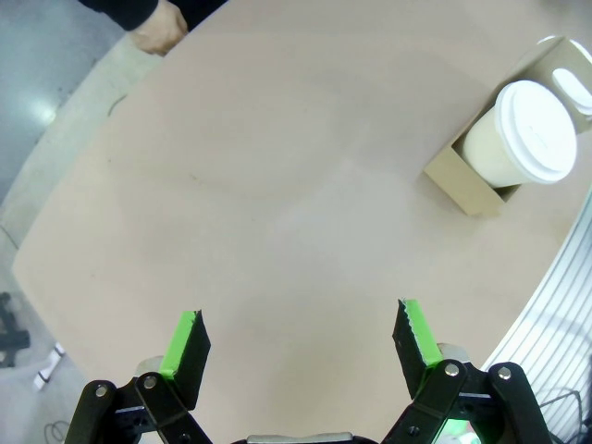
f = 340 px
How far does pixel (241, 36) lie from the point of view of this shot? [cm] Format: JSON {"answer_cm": 42}
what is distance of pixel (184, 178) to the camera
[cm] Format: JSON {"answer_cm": 40}
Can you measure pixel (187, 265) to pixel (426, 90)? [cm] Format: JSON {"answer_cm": 38}
